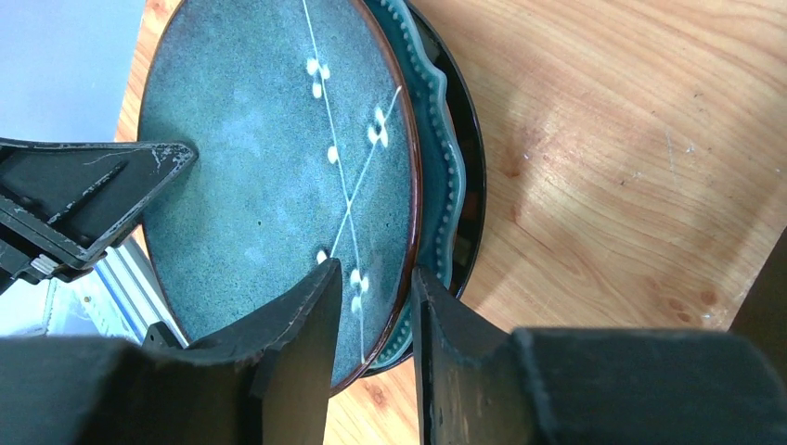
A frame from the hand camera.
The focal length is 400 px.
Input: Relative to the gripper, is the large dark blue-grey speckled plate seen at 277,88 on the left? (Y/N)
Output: Y
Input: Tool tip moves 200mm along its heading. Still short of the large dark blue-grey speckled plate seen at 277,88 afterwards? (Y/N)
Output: N
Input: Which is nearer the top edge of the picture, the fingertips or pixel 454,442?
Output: the fingertips
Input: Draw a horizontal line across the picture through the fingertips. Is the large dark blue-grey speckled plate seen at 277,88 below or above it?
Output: above
